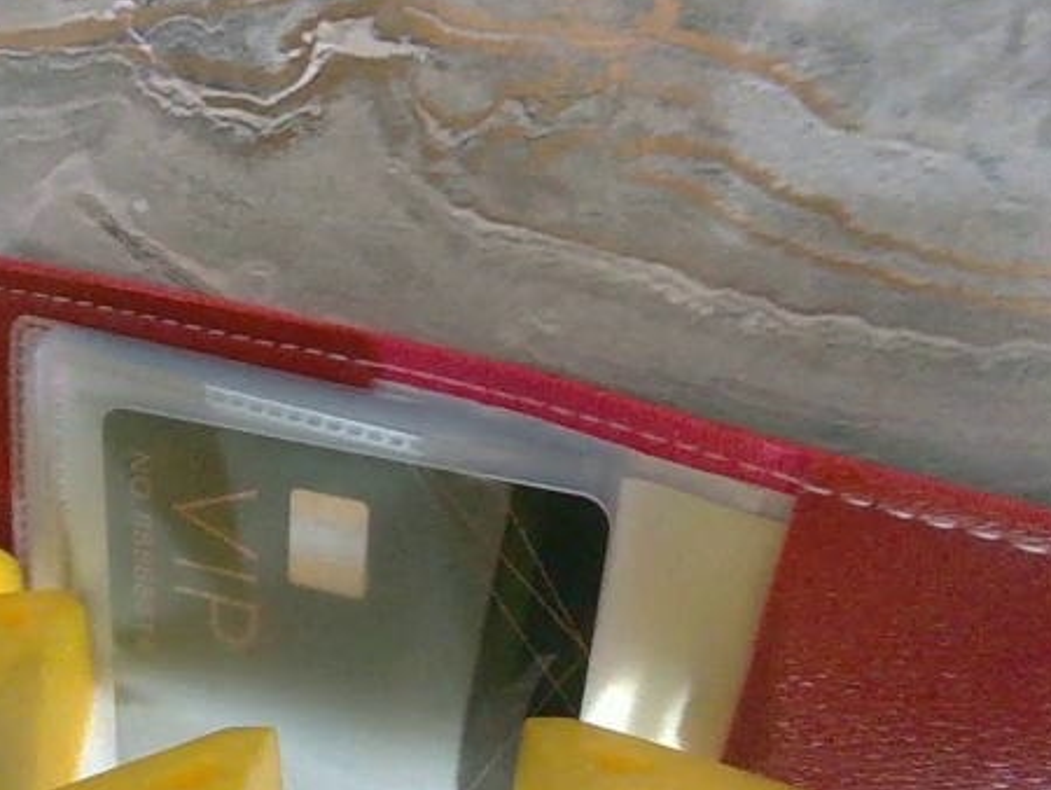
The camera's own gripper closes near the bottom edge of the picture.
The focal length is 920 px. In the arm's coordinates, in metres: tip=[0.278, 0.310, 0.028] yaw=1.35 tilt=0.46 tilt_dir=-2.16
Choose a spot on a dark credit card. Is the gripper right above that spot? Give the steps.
Dark credit card: pixel (346, 583)
Going straight down, the gripper lands at: (431, 728)
Gap right in the image ~ -0.010 m
Gap up in the image ~ 0.015 m
Image right, in the arm's axes = (cos(yaw), sin(yaw)) = (cos(1.35), sin(1.35)) = (0.219, 0.976)
Image up, in the arm's axes = (-sin(yaw), cos(yaw)) = (-0.976, 0.219)
Move = gap right * image right + gap up * image up = -0.010 * (0.219, 0.976) + 0.015 * (-0.976, 0.219) = (-0.017, -0.006) m
Target = tip + move = (0.278, 0.310) + (-0.017, -0.006) = (0.261, 0.304) m
Length of the move = sqrt((-0.017)**2 + (-0.006)**2) = 0.018 m
Lined up (within 0.02 m)? 0.018 < 0.02, so yes
